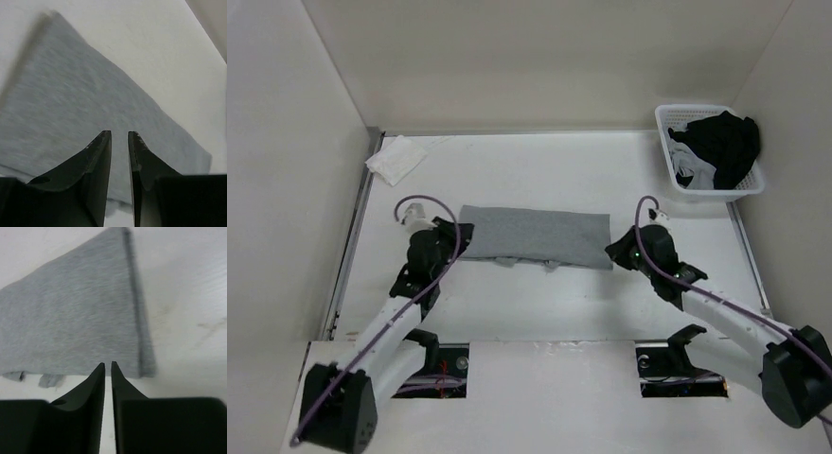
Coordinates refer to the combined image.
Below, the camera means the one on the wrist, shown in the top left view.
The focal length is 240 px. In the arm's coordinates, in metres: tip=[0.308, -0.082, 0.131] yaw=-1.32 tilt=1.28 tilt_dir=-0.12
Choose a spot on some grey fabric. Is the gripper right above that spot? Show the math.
Grey fabric: at (88, 101)
Spot straight below the gripper: (24, 146)
Offset right in the image: about 0.074 m
Offset up in the image: about 0.059 m
Image right, in the arm's axes = (cos(yaw), sin(yaw)) = (cos(-1.32), sin(-1.32)) = (0.248, -0.969)
Image up, in the arm's axes = (-sin(yaw), cos(yaw)) = (0.969, 0.248)
Move = offset right * image right + offset up * image up = 0.074 * (0.248, -0.969) + 0.059 * (0.969, 0.248) = (0.076, -0.057) m
Goal = tip + move = (0.308, -0.082) + (0.076, -0.057) = (0.384, -0.139) m
Length of the move = sqrt(0.076^2 + (-0.057)^2) = 0.095 m
Lined up (within 0.02 m)? 0.095 >= 0.02, so no
